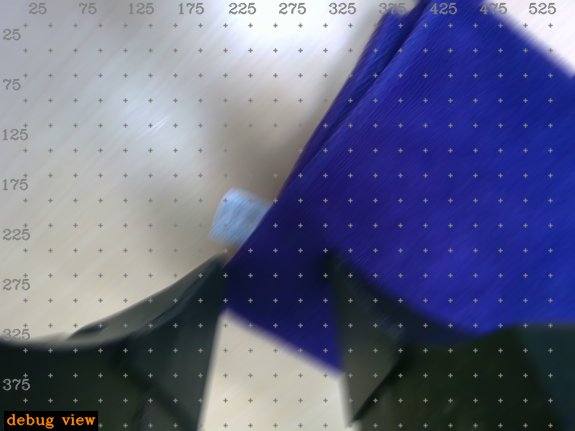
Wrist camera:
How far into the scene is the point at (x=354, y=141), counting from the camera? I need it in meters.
0.133 meters, roughly.
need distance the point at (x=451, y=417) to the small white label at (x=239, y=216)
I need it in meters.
0.119 meters
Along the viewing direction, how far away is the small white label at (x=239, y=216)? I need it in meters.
Around 0.154 meters.
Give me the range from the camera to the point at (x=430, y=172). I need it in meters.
Estimated at 0.139 meters.
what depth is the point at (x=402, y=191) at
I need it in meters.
Somewhere near 0.141 meters.
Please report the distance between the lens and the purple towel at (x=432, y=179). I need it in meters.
Depth: 0.140 meters.
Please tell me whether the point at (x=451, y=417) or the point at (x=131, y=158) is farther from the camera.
The point at (x=131, y=158) is the more distant one.
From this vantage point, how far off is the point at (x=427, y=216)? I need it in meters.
Depth: 0.146 meters.
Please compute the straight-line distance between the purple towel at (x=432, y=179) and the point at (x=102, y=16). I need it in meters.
0.134 meters
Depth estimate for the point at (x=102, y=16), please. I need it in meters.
Estimated at 0.122 meters.
